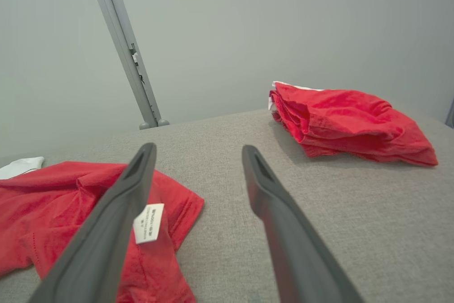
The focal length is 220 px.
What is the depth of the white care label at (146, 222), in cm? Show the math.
Real size ≈ 2.5 cm
Opposite edges: (142, 242), (150, 204)
Apparent size = √((150 - 142)² + (242 - 204)²) = 39 px
Depth = focal length · real size / apparent size = 220 · 2.5 / 39 = 14.1 cm
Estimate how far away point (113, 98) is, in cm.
75.0
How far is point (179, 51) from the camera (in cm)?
66.2
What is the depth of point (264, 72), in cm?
68.1
